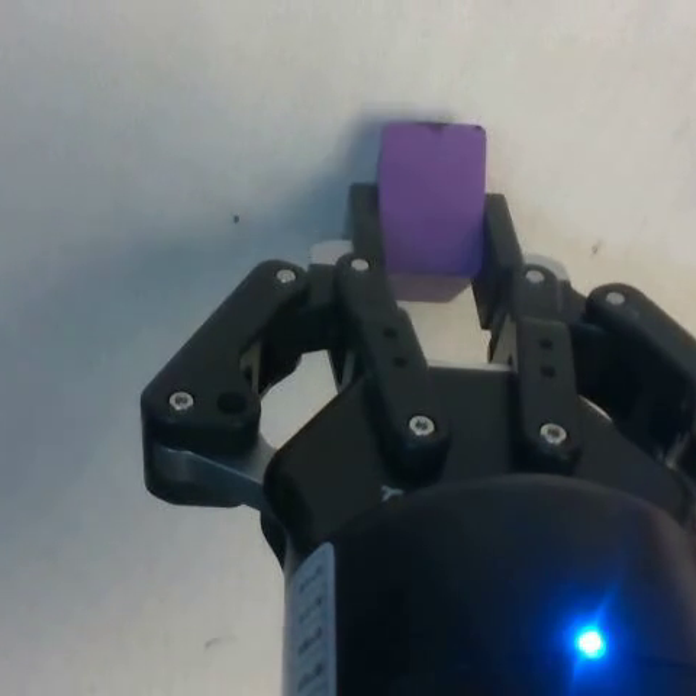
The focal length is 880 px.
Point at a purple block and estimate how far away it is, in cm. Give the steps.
Pixel: (432, 163)
Edge pixels: (432, 123), (432, 273)
Span in pixels = 273 - 123 = 150 px
Actual span: about 4.1 cm
Distance from the camera = focal length * actual span / span in pixels = 880 * 4.1 / 150 = 24.1 cm
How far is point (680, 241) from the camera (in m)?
0.281
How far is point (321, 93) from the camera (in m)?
0.249
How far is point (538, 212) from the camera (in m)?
0.273
